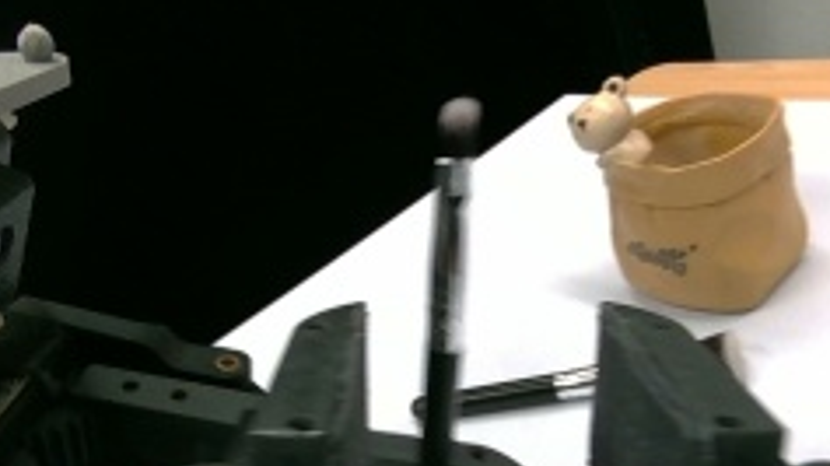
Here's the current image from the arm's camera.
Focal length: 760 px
depth of the tan cup Answer: The image puts the tan cup at a depth of 307 mm.
170 mm of clearance, enough for the tan cup? Return a boolean. Answer: true
